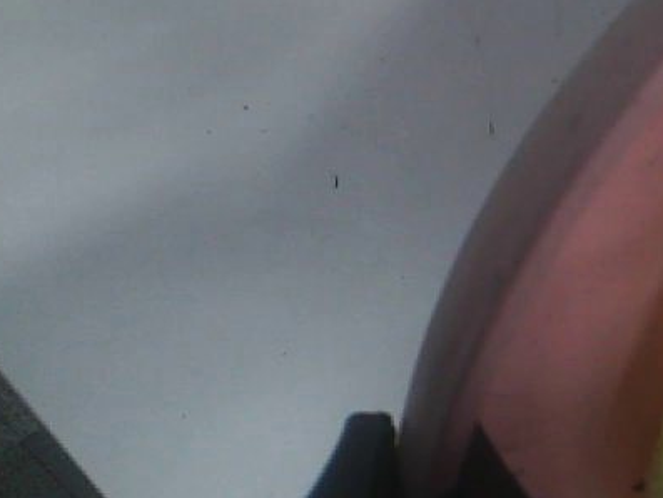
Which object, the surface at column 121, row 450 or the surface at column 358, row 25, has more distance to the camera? the surface at column 121, row 450
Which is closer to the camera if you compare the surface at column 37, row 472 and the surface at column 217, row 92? the surface at column 217, row 92
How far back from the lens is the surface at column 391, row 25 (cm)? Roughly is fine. 24 centimetres
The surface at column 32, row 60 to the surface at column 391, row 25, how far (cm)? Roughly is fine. 10 centimetres
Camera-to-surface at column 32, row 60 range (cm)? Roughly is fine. 22 centimetres
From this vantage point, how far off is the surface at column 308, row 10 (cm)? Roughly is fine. 23 centimetres
